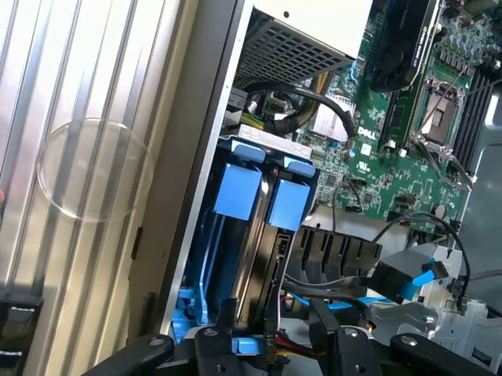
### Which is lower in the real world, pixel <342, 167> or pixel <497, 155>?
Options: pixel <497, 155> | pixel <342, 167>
pixel <342, 167>

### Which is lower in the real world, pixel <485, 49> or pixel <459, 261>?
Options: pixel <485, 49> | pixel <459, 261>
pixel <485, 49>

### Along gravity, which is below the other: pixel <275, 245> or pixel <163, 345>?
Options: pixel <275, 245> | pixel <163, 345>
pixel <275, 245>

